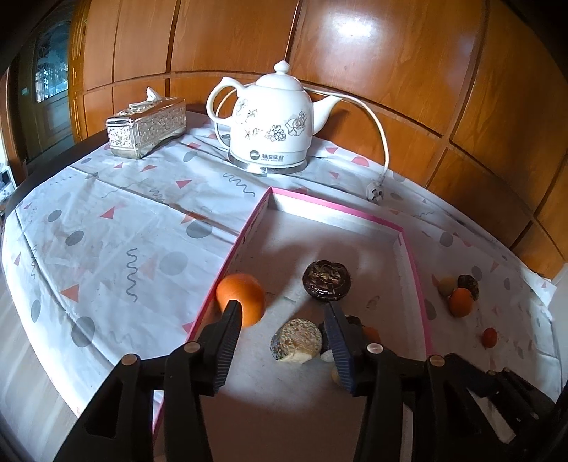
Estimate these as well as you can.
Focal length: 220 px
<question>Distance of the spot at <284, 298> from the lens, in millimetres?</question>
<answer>about 192 millimetres</answer>
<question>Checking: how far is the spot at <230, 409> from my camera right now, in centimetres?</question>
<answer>about 11.8 centimetres</answer>
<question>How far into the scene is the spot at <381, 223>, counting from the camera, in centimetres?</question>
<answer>about 26.5 centimetres</answer>
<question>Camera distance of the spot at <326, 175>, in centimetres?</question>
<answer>about 38.6 centimetres</answer>
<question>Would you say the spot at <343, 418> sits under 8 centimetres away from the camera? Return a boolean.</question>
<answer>false</answer>
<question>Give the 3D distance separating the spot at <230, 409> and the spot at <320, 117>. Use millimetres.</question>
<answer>about 410 millimetres</answer>
